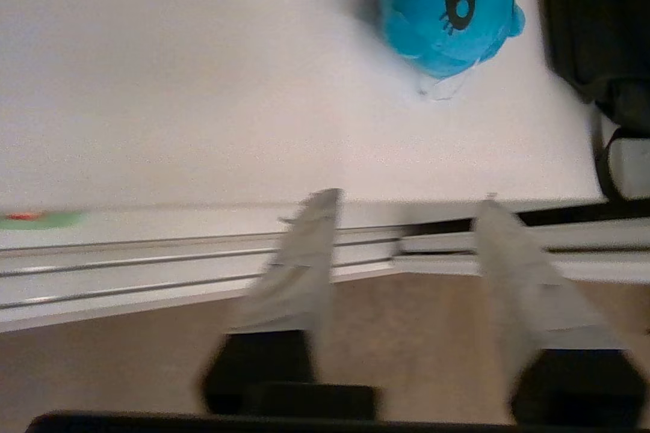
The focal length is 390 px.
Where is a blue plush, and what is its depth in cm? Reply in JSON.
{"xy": [447, 33], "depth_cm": 25.3}
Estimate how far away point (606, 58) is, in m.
0.394
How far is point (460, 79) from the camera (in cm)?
34.5
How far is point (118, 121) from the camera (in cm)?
18.6
